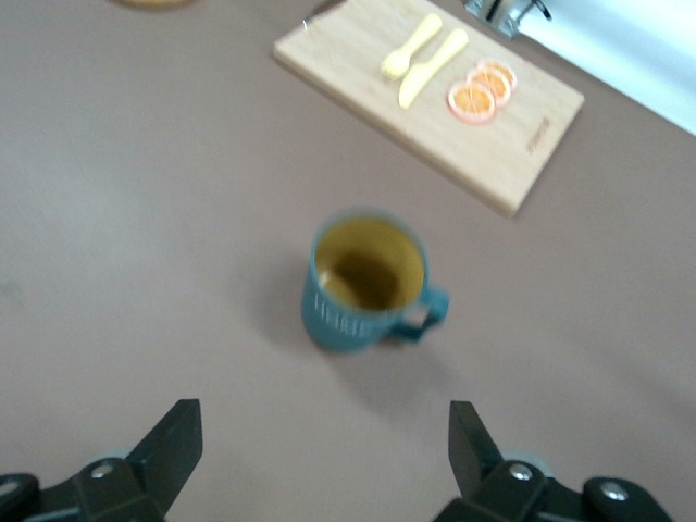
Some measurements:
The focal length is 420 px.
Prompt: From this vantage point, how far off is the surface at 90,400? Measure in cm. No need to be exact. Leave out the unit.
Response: 30

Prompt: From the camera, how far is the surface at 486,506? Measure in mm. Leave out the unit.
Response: 92

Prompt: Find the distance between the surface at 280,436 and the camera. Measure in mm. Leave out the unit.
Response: 311

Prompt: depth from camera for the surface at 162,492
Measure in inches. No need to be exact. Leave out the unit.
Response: 5

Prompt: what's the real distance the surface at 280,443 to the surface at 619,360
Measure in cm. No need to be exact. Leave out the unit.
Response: 32

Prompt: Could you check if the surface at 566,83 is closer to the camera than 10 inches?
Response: No

